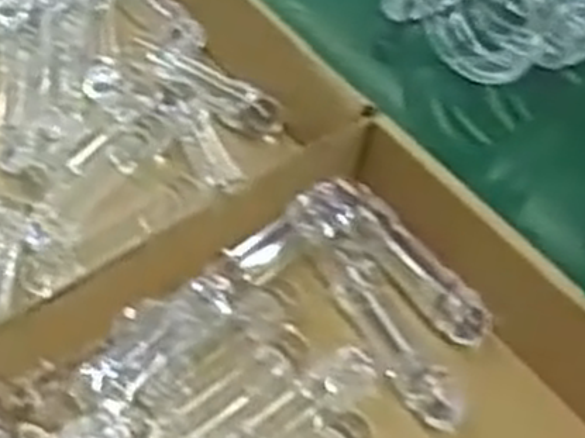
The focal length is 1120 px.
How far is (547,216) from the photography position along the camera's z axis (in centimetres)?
120.8

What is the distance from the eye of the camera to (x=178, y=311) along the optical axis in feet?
1.65

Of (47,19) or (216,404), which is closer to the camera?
(216,404)

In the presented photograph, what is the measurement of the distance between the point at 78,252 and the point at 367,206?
13.9 cm

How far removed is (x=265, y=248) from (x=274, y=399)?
0.246ft

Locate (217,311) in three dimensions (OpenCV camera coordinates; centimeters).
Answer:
(-3.3, 4.1, 49.8)

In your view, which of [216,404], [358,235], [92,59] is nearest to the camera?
[216,404]

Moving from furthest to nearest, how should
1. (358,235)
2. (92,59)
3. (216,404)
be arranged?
(92,59), (358,235), (216,404)

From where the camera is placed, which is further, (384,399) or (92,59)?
(92,59)

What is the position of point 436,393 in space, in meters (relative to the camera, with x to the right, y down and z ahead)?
(0.060, 0.074, 0.497)

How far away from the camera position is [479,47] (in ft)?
2.09

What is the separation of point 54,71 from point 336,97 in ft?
0.50

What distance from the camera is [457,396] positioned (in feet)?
1.64

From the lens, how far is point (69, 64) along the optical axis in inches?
23.33

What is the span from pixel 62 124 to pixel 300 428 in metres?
0.20

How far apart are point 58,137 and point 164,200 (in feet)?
0.22

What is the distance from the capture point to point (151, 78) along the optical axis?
1.955 ft

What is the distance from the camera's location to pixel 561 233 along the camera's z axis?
120.9 cm

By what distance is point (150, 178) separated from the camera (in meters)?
0.55

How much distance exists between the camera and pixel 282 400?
487 mm

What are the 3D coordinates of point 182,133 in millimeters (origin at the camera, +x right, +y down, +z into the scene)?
(-56, -44, 568)

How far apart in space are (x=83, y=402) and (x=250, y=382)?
0.07 meters
